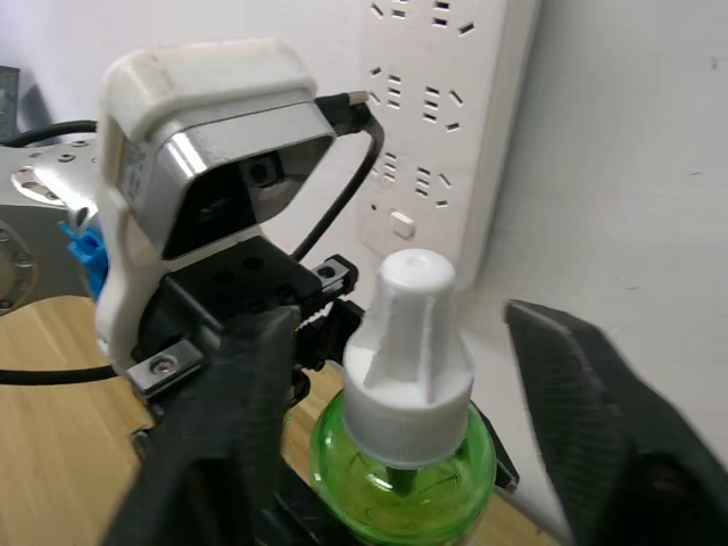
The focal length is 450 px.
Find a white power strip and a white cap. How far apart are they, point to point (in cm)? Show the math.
White power strip: at (444, 63), depth ≈ 19.7 cm
White cap: at (407, 387), depth ≈ 8.7 cm
Difference across the image ≈ 11.9 cm
Depth difference = 19.7 - 8.7 = 11.0 cm
Total distance = sqrt(difference across the image^2 + depth difference^2) = sqrt(11.9^2 + 11.0^2) = 16.2 cm
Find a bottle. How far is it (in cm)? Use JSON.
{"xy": [403, 452], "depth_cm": 9.0}
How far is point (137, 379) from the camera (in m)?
0.11
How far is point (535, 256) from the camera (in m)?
0.26
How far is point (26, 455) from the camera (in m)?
0.40
